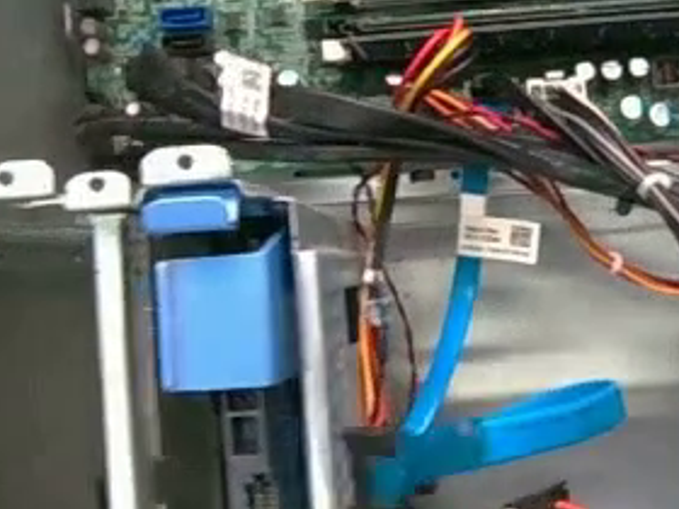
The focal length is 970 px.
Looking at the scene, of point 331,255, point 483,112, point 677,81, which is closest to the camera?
point 331,255

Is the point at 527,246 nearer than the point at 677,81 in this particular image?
Yes

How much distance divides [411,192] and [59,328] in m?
0.123

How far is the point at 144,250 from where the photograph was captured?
0.664 ft

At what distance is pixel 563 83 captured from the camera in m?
0.296

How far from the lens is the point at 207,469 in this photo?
19.7cm

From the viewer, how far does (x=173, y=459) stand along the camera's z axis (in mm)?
198

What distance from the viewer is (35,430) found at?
294mm

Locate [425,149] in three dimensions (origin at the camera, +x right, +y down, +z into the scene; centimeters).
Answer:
(2.4, -2.9, 26.5)

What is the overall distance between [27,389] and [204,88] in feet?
0.331

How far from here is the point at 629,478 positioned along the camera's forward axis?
33.1 centimetres

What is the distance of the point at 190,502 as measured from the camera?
19.8cm

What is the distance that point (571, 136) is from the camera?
0.264 meters

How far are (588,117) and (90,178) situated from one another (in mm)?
142

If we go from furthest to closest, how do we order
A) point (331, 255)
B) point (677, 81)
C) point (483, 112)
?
point (677, 81) > point (483, 112) > point (331, 255)

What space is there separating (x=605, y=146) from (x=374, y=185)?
67 mm

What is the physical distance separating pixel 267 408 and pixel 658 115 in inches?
7.10

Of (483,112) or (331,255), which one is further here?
(483,112)

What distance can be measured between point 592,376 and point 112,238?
0.195 m

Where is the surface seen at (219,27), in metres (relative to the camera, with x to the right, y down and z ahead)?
(-0.040, -0.078, 0.337)

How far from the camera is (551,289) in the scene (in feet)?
1.104

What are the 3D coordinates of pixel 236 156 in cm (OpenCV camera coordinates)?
(-2.8, -2.8, 27.6)
